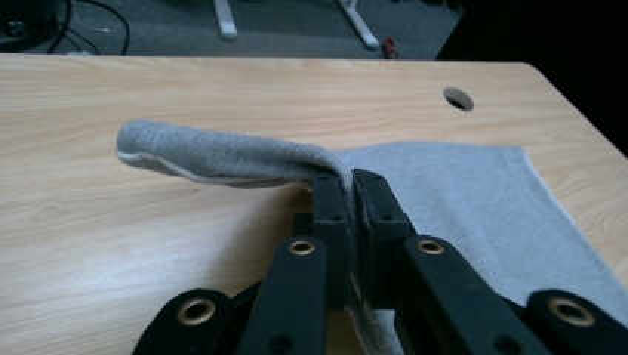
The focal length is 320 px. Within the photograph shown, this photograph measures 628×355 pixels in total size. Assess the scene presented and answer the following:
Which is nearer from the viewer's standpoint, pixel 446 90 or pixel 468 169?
pixel 468 169

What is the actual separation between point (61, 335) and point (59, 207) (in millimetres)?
92

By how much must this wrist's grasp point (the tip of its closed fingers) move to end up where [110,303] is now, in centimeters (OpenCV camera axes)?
(-14.4, 7.6, 9.8)

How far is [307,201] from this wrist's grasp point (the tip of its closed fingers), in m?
0.184

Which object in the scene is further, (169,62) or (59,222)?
(169,62)

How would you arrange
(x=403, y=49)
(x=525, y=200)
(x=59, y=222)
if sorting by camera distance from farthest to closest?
(x=403, y=49) > (x=525, y=200) > (x=59, y=222)

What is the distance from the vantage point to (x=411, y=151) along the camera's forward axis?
0.351 meters

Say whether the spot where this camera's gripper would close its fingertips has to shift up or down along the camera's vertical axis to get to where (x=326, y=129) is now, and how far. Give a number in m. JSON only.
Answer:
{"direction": "up", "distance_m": 0.061}

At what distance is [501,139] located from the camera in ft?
1.433

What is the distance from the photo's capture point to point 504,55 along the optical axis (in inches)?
46.13

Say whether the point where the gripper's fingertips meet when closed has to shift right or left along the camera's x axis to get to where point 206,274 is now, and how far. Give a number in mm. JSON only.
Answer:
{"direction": "left", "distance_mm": 89}

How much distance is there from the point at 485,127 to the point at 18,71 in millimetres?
530

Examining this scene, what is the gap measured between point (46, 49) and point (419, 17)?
78.91 inches

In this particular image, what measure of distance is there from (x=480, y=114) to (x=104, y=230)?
0.469 m

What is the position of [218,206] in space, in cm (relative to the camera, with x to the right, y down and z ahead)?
(-8.1, 2.4, 27.1)

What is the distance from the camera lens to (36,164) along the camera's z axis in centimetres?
25.0

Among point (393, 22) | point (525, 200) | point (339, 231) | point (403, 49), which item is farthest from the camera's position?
point (393, 22)

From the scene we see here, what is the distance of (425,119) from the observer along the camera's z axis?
0.417 meters

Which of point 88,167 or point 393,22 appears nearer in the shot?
point 88,167

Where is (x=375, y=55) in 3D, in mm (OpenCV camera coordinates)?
(321, -642, 1679)

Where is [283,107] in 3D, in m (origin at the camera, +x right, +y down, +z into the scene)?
(-0.034, -0.079, 0.359)

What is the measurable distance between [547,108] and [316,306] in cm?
61.8

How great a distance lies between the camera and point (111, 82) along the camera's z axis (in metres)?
0.316

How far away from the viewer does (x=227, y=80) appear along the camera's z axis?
36.0 centimetres

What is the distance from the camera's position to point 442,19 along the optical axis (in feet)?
7.158

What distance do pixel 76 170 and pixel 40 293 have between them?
0.316 ft

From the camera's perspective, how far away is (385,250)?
3.16 inches
